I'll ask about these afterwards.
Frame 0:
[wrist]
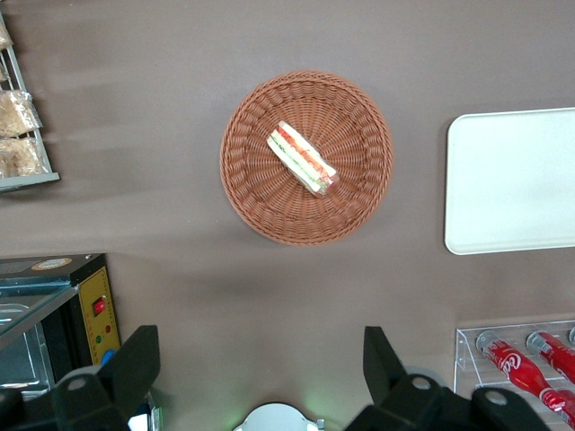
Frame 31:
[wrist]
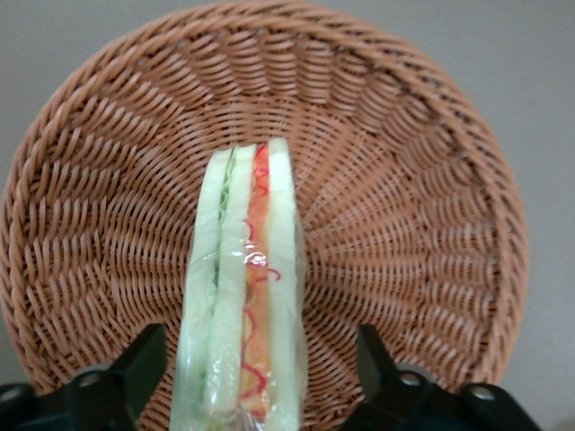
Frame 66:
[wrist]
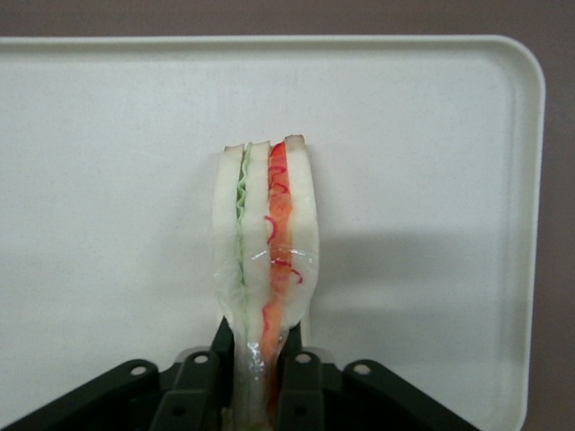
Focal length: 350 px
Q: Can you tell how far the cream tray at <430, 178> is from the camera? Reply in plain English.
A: Its depth is about 21.3 cm.
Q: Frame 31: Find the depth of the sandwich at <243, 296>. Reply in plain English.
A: Around 14.4 cm.
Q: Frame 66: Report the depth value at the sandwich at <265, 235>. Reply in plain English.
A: The depth is 13.9 cm.
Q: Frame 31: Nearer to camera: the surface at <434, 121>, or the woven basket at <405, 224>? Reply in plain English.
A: The surface at <434, 121>, I think.
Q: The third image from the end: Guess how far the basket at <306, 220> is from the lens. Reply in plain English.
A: The depth is 64.6 cm.
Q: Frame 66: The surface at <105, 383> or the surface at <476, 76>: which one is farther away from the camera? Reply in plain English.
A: That's the surface at <476, 76>.
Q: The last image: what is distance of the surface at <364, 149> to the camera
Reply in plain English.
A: About 21.0 cm.
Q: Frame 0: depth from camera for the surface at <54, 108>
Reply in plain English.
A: It's 61.0 cm away.
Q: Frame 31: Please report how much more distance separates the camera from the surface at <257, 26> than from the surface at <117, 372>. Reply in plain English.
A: Estimated 6.3 cm.
